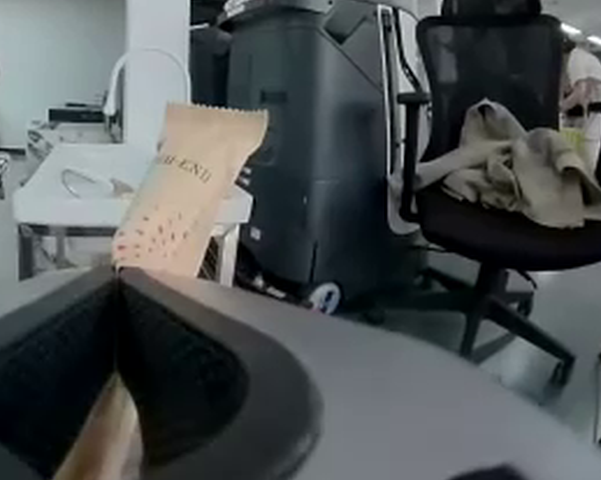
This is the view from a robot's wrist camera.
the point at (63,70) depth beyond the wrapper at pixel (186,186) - 311.3 centimetres
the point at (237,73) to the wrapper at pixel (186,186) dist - 127.0 centimetres
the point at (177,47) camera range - 113.5 centimetres
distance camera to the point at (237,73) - 123.4 centimetres
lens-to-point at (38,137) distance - 122.6 centimetres
